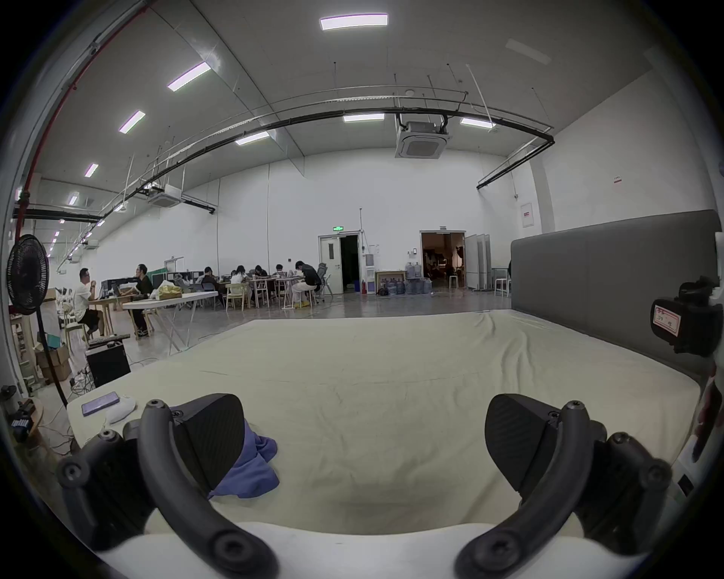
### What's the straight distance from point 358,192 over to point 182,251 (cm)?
Point 182,251 lies at a distance from point 358,192 of about 812.4 cm.

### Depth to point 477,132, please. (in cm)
Looking through the camera, point 477,132 is about 514.9 cm away.

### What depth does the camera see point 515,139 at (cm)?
The distance from the camera to point 515,139 is 492.2 cm.

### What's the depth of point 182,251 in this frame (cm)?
From the viewpoint of this photo, point 182,251 is 736.0 cm away.

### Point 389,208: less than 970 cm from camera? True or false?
true

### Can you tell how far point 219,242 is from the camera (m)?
Relative to the camera, point 219,242 sits at a depth of 7.266 m.

